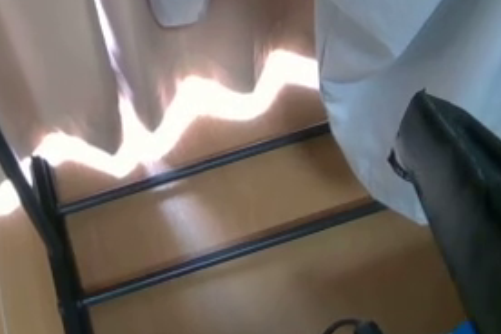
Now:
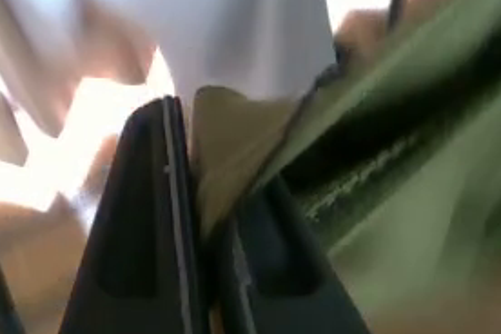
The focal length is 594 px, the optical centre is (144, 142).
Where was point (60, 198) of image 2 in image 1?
[140, 168]
